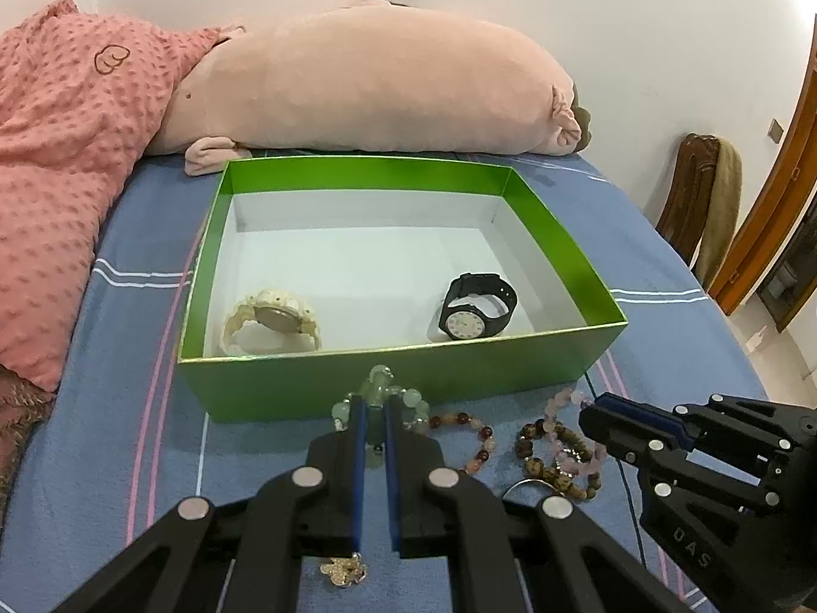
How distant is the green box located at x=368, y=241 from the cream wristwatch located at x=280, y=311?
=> Roughly 5.5 inches
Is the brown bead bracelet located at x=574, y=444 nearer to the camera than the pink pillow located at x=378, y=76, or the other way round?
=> The brown bead bracelet
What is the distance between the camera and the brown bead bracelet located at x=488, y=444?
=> Roughly 8.6 inches
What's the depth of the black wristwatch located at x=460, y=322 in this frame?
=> Roughly 10.2 inches
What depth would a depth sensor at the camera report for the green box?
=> Roughly 13.3 inches
